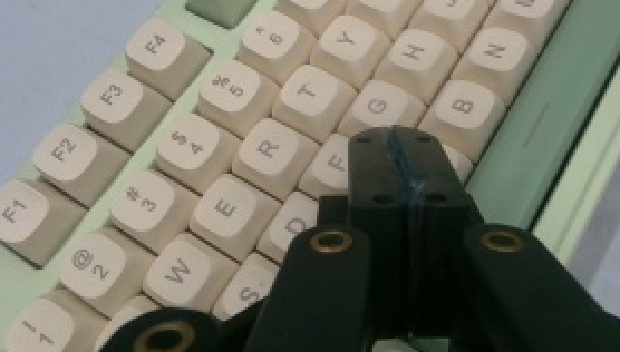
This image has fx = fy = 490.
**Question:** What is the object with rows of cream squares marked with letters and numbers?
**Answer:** It is a computer keyboard.

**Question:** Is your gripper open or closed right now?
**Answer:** My gripper is closed.

**Question:** please estimate depth for the keyboard at 259,110
(Unit: millimetres) Answer in JSON.
**Answer:** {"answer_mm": 134}

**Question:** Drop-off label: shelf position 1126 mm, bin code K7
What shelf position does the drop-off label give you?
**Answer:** The label gives a shelf position of 1126 mm.

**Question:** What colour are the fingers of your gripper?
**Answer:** My gripper's fingers are black.

**Question:** Next: the point at 155,65 or the point at 451,203, which is closer to the camera? Answer in JSON.
**Answer:** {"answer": "point at 451,203"}

